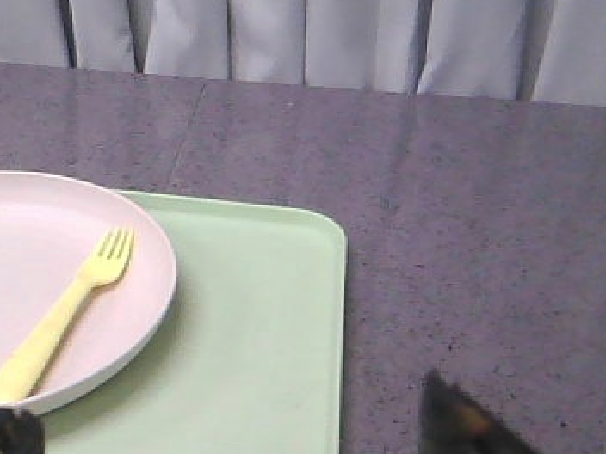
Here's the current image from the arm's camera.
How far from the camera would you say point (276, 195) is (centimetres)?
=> About 60.0 centimetres
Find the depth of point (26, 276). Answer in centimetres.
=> About 49.2 centimetres
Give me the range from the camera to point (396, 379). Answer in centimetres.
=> About 44.1 centimetres
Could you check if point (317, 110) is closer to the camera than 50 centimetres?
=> No
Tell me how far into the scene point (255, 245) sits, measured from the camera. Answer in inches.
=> About 21.1 inches
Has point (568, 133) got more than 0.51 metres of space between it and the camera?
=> Yes
